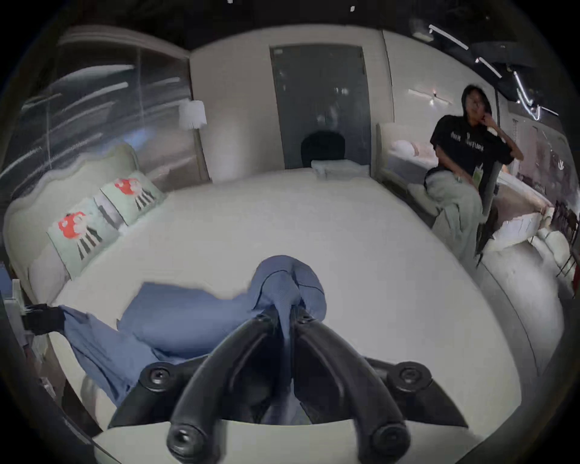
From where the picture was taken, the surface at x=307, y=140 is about 67.8 in away.
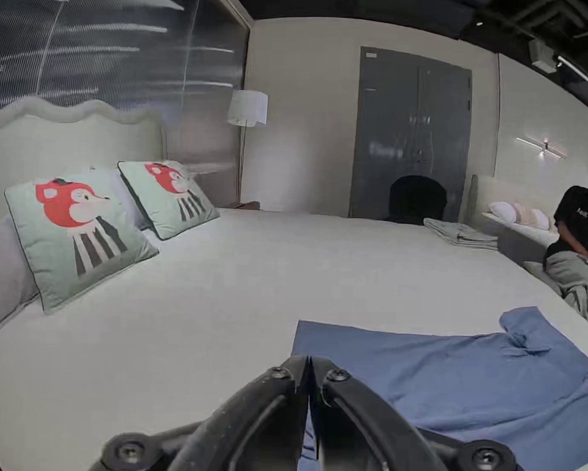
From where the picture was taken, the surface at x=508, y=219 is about 77.4 in away.
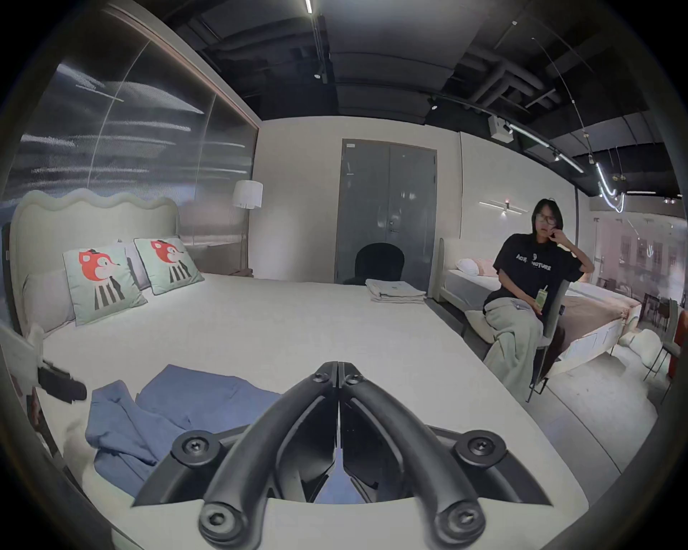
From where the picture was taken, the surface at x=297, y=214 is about 112.6 in away.
